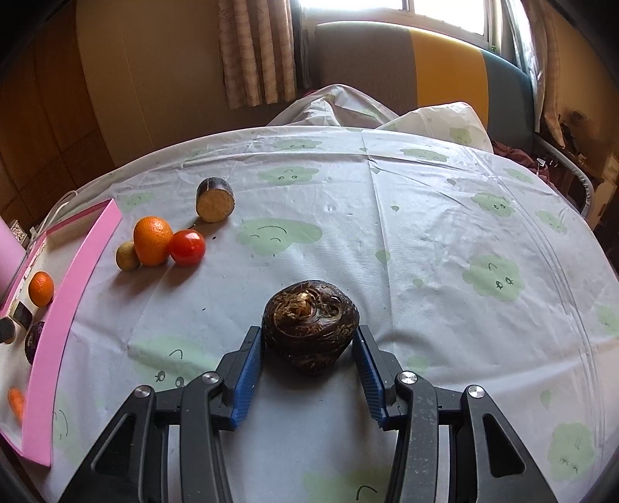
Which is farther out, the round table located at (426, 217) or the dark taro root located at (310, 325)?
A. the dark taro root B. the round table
B. the round table
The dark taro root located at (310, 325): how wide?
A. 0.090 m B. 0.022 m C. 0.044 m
C. 0.044 m
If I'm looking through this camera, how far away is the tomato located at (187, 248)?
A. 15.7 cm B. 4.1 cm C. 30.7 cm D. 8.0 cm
A. 15.7 cm
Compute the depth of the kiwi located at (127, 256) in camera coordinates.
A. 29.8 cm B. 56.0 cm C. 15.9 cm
C. 15.9 cm
